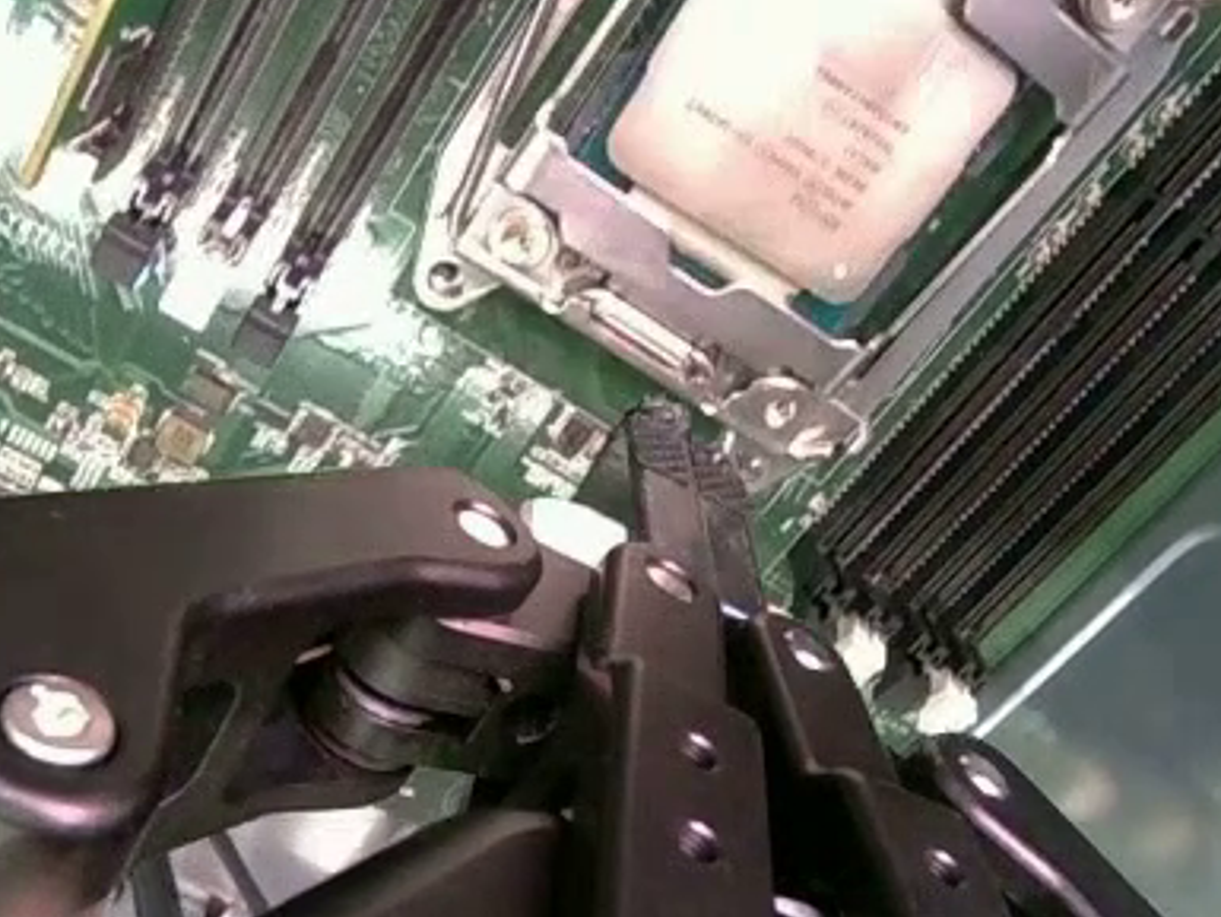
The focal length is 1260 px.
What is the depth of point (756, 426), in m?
0.192
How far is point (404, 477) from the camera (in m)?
0.114
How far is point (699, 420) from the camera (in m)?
0.195
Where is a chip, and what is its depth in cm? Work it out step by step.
Location: (813, 103)
Edge pixels: (683, 8), (950, 186)
Span in the image = √((950 − 683)² + (186 − 8)²) = 321 px
True span ≈ 4.3 cm
Distance = focal length × true span ÷ span in the image = 1260 × 4.3 ÷ 321 = 16.9 cm
